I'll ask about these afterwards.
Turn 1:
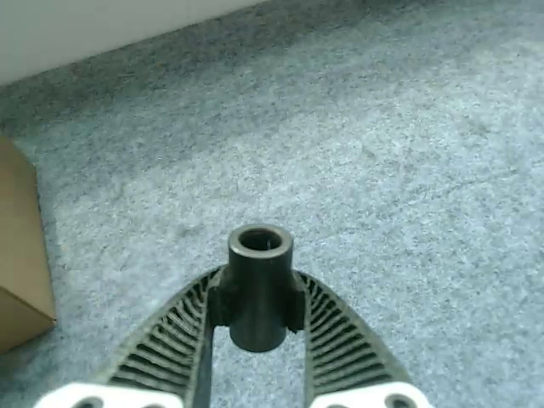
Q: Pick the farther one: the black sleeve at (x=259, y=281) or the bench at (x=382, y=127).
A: bench
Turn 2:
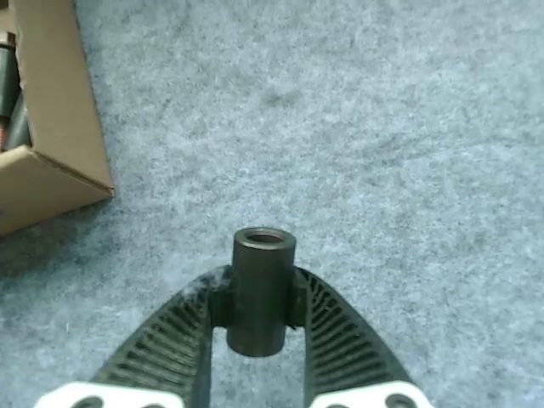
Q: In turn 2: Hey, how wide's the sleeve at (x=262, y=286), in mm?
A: 18
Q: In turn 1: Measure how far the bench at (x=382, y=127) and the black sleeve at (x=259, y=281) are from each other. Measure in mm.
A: 204
